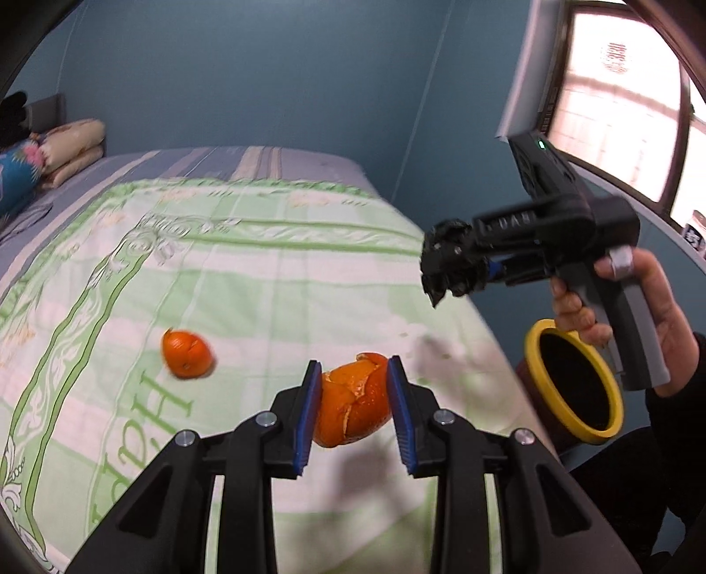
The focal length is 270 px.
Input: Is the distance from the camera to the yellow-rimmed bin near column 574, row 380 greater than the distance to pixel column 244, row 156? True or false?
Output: False
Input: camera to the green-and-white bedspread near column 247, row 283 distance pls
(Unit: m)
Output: 0.384
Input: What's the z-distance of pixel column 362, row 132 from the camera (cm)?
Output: 141.7
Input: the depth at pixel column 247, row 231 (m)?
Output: 0.493
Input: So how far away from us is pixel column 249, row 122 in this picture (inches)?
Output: 49.2
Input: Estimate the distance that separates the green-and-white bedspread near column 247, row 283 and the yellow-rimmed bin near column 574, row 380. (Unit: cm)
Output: 67.6
